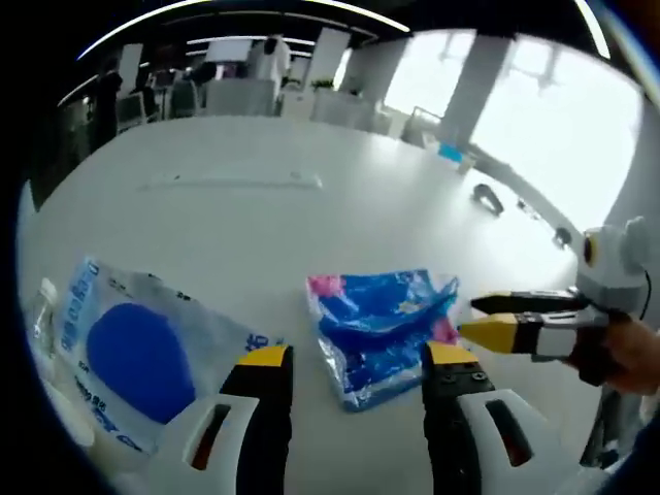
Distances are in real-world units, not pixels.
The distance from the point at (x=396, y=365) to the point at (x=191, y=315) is 6.0 inches.
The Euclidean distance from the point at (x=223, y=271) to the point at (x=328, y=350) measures 4.6 inches.
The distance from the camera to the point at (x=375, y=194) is 14.3 inches.
